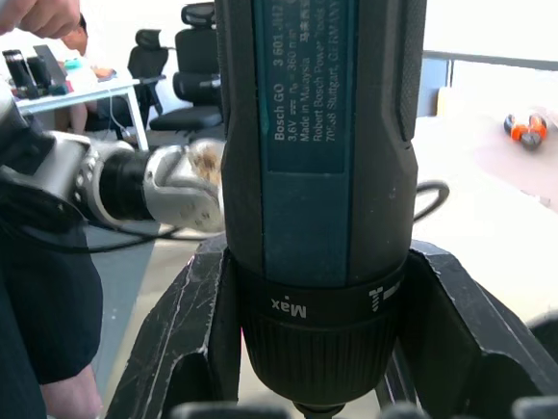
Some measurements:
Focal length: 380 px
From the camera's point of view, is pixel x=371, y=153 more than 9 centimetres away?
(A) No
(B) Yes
(A) No
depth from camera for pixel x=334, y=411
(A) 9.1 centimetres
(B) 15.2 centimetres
(A) 9.1 centimetres
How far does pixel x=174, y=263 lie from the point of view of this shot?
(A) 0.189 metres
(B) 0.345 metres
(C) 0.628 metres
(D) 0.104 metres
(B) 0.345 metres
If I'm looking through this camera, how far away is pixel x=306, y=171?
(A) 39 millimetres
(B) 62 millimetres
(B) 62 millimetres
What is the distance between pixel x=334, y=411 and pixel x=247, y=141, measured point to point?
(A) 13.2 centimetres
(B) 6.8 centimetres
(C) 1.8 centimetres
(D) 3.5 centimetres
(B) 6.8 centimetres
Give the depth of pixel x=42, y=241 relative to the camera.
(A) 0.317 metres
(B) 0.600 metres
(A) 0.317 metres
